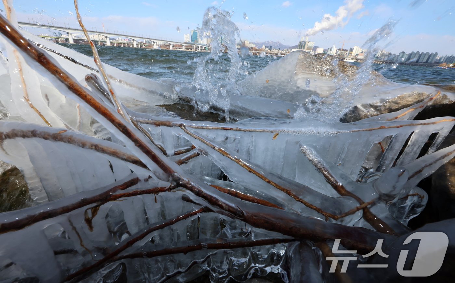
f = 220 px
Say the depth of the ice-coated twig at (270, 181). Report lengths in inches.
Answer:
~13.9 in
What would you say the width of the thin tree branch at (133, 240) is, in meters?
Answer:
~0.010 m
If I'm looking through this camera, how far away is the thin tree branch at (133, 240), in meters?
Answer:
~0.313 m
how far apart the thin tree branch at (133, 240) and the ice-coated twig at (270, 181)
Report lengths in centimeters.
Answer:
~22.2 cm
